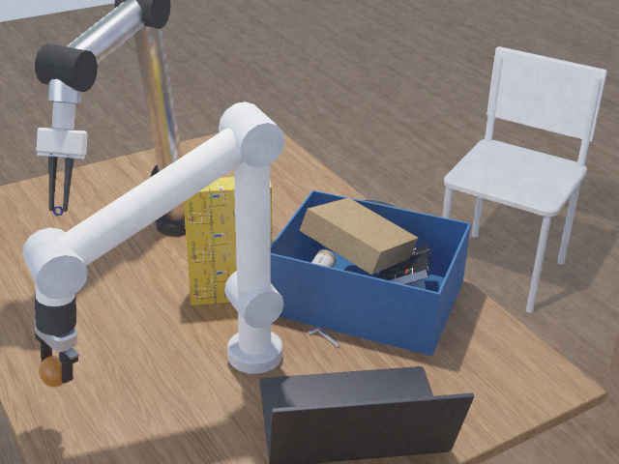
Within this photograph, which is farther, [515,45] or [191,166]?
[515,45]

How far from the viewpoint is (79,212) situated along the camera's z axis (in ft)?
8.028

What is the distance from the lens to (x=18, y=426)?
1775 mm

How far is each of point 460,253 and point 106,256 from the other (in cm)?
88.5

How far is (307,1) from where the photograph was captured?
640.3 cm

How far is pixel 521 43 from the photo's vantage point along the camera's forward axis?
5.794m

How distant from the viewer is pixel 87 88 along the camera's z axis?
1851 mm

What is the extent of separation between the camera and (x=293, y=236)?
7.059 feet

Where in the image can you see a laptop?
[360,420]

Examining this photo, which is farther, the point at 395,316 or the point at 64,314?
the point at 395,316

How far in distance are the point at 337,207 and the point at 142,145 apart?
2630 millimetres

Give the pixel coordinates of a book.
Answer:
(410,267)

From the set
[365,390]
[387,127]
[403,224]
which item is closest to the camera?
[365,390]

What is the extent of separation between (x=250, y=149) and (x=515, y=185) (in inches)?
75.40

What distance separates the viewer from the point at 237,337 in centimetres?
196.0

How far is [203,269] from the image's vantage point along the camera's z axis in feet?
6.751

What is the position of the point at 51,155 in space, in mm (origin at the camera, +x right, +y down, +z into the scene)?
(-533, -159, 1858)

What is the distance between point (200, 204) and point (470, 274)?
1.911 metres

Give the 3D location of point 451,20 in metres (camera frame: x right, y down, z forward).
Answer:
(0.965, -1.439, 6.119)
